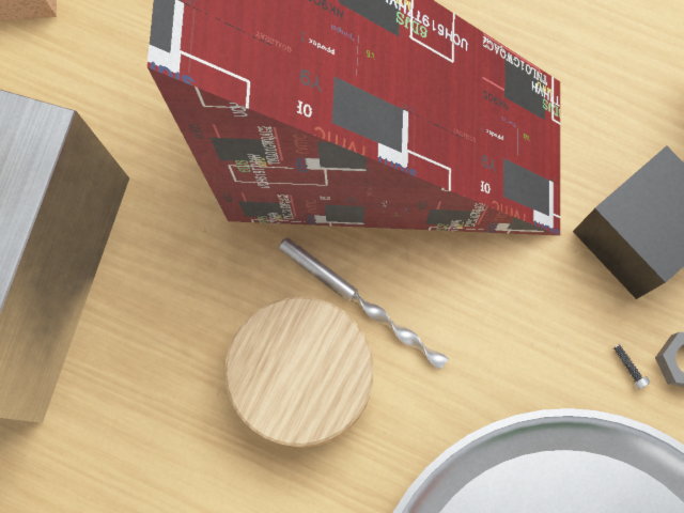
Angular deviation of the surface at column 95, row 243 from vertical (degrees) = 0
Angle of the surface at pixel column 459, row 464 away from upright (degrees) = 61
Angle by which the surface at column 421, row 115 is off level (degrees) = 49
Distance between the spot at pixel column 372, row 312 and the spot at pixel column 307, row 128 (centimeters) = 11.4
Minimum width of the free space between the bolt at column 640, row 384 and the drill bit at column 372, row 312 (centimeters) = 6.3
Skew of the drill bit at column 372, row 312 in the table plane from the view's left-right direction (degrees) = 37
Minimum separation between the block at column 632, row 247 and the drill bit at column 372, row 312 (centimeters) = 7.2
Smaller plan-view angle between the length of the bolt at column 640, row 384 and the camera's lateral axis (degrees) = 59
